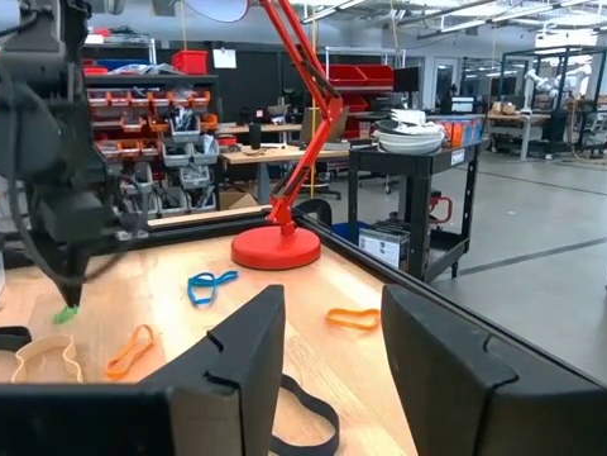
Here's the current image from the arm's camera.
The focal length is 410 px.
(1) the camera and point column 366, row 335 less than 1 meter apart? Yes or no?
Solution: yes
(2) Checking: how far is point column 218, row 118 from my camera right now (m)? Number only.
Solution: 2.28
(3) please estimate depth for point column 447, row 119
Use m. Number only.
Solution: 2.17
(4) Which is more close to camera, point column 514, row 76 or point column 147, row 118?
Solution: point column 147, row 118
